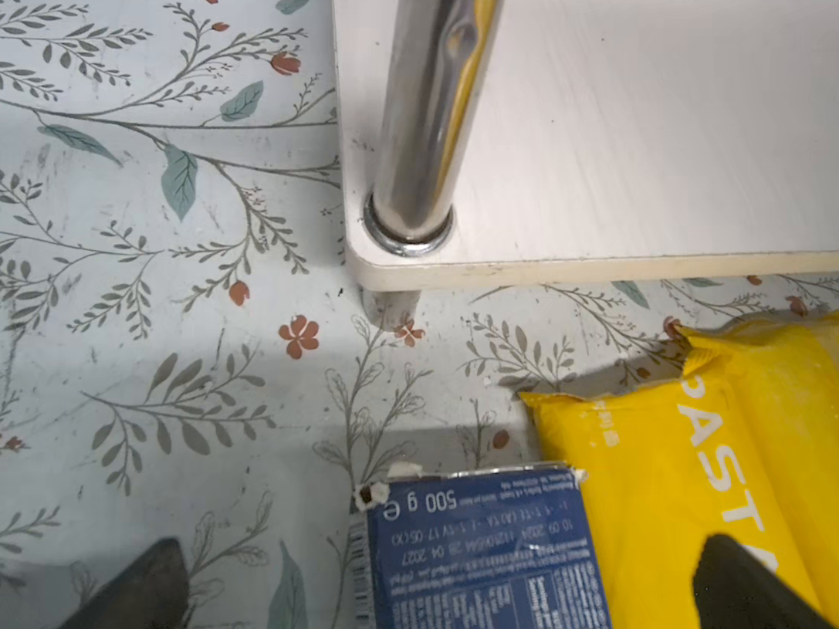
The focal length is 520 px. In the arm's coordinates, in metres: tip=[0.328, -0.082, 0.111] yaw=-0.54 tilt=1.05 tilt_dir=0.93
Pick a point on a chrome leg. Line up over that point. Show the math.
Chrome leg: at (446, 46)
Going straight down, the gripper lands at: (400, 583)
Error right in the picture ≈ -0.005 m (measured parallel to the ground, though from here the point appears right of the landing spot)
Error up in the picture ≈ 0.086 m
Picture right, in the arm's axes = (cos(yaw), sin(yaw)) = (cos(-0.54), sin(-0.54)) = (0.858, -0.514)
Picture up, in the arm's axes = (-sin(yaw), cos(yaw)) = (0.514, 0.858)
Move = error right · picture right + error up · picture up = -0.005 · (0.858, -0.514) + 0.086 · (0.514, 0.858) = (0.040, 0.076) m
Goal = tip + move = (0.328, -0.082) + (0.040, 0.076) = (0.368, -0.006) m
Distance to move = √(0.040² + 0.076²) = 0.086 m
Already lined up (within 0.02 m)? 0.086 ≥ 0.02, so no
